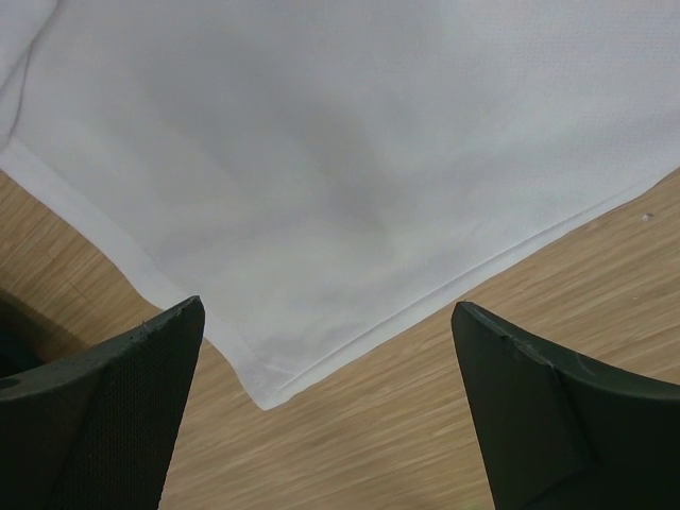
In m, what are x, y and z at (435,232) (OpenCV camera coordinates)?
(0.043, -0.012, 0.191)

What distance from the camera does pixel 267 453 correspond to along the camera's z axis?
29.1 centimetres

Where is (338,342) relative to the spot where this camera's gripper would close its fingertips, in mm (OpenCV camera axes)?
(2, 29, 82)

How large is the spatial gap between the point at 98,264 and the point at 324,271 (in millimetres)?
120

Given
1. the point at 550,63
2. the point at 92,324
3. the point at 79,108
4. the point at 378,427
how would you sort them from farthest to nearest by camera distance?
1. the point at 378,427
2. the point at 92,324
3. the point at 79,108
4. the point at 550,63

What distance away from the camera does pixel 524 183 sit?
176mm

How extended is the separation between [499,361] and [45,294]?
0.243 m

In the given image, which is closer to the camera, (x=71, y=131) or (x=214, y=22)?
(x=214, y=22)

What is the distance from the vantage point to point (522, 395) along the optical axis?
0.097 metres

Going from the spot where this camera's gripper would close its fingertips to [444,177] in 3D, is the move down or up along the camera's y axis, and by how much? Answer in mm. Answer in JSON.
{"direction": "up", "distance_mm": 52}

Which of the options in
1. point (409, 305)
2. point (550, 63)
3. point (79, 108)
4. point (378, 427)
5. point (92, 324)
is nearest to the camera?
point (550, 63)

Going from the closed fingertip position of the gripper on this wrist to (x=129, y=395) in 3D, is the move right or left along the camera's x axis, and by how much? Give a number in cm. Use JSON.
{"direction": "left", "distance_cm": 4.5}

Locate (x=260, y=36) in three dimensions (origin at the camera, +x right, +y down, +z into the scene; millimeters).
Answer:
(-30, -83, 156)

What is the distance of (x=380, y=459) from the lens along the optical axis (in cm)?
28.4

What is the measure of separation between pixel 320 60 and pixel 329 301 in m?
0.114

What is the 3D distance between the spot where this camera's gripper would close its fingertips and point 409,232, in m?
0.063

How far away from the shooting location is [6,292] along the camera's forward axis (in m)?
0.235

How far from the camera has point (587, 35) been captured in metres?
0.146

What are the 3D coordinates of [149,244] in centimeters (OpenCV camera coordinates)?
(-9.6, -0.6, 20.9)

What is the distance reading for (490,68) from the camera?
0.155 metres

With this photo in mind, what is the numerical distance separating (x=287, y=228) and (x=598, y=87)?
139 mm

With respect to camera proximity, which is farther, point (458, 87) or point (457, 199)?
point (457, 199)

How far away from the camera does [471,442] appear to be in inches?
10.47

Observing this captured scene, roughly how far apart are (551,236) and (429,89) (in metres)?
0.086

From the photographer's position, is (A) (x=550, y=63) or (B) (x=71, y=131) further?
(B) (x=71, y=131)

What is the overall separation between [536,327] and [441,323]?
1.90 inches

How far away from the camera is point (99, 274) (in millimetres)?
222
